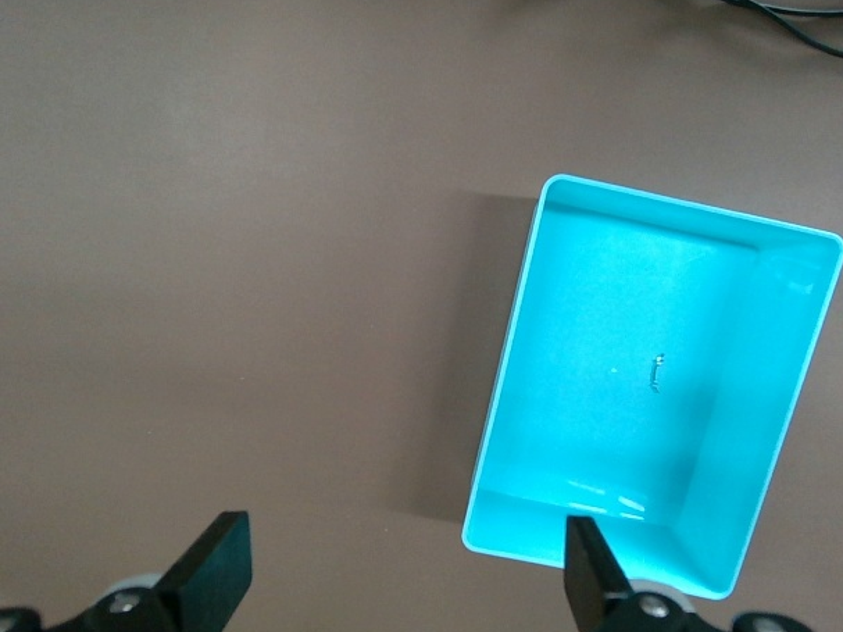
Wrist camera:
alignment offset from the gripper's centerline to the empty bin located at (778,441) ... 29.1 centimeters right; 6.5 centimeters down
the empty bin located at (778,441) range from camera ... 44.8 centimeters
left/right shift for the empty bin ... 29.1 centimeters right
